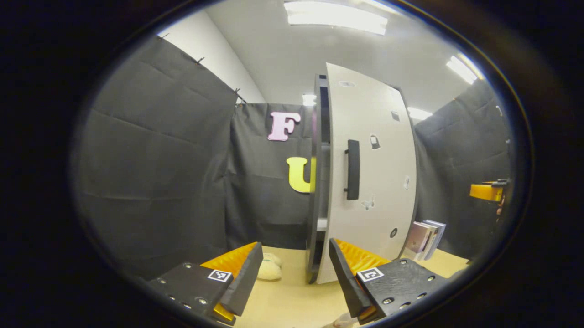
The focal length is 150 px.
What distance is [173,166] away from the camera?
0.819 metres

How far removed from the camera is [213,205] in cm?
115.8

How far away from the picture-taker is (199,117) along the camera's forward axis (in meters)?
1.050

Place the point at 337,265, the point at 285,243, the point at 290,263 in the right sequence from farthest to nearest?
the point at 285,243
the point at 290,263
the point at 337,265

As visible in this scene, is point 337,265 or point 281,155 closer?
point 337,265

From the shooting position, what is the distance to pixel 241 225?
3.712 feet

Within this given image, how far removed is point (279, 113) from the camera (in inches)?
58.28

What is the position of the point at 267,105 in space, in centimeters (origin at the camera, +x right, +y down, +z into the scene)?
(-28.0, -78.7, 151.1)

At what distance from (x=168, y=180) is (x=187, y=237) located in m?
0.540

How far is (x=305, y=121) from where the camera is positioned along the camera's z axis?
148.5 centimetres

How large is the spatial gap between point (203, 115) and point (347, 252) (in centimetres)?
146.7

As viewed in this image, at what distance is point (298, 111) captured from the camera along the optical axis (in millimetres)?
1515

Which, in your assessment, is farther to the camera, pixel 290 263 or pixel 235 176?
pixel 235 176

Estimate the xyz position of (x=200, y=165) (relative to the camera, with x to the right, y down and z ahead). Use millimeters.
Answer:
(-812, -13, 1105)

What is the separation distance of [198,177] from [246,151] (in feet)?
1.724

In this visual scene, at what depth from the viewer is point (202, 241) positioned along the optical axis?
0.961 meters

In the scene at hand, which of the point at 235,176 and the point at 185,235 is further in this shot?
the point at 235,176

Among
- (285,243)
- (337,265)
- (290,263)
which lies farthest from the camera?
(285,243)

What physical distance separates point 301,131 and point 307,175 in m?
0.509

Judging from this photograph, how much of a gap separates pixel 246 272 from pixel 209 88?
160.7 cm

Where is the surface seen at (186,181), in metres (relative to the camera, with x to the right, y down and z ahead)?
(-0.850, 0.142, 0.945)

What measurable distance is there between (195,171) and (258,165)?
581mm

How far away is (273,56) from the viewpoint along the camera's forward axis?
2051 millimetres
